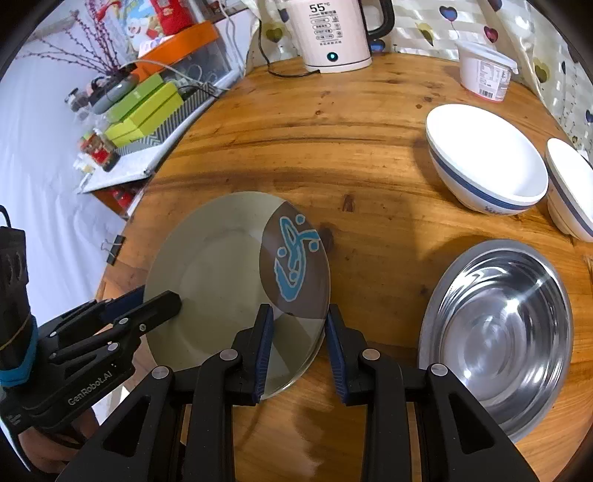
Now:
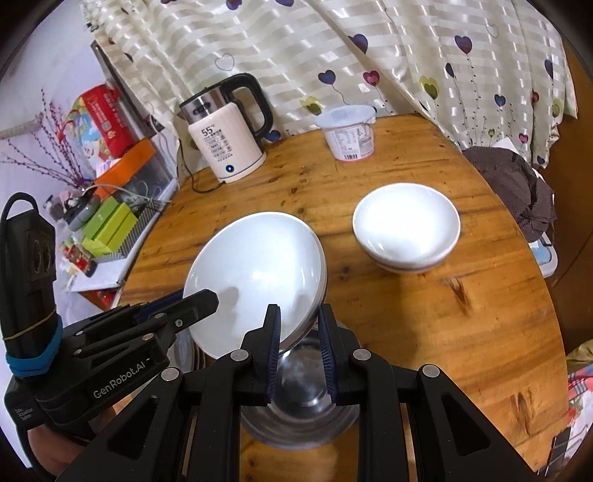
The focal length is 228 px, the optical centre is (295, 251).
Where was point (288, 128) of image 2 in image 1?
[396, 43]
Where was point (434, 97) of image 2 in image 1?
[542, 81]
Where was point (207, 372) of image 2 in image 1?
on the gripper
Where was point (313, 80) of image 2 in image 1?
[433, 9]
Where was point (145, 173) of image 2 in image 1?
[200, 57]
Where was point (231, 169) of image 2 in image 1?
[333, 58]
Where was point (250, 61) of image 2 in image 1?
out of view
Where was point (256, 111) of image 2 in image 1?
[369, 13]
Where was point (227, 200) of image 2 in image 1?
[329, 87]
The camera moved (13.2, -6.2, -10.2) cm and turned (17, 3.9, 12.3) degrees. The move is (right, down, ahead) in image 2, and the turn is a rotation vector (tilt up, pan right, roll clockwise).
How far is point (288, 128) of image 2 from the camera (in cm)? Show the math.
In image 1: (396, 43)
Lens distortion: too large to triangulate
Estimated depth ~ 57.7 cm
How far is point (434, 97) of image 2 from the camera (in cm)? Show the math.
In image 1: (542, 81)
Lens distortion: too large to triangulate
Estimated depth ~ 44.7 cm
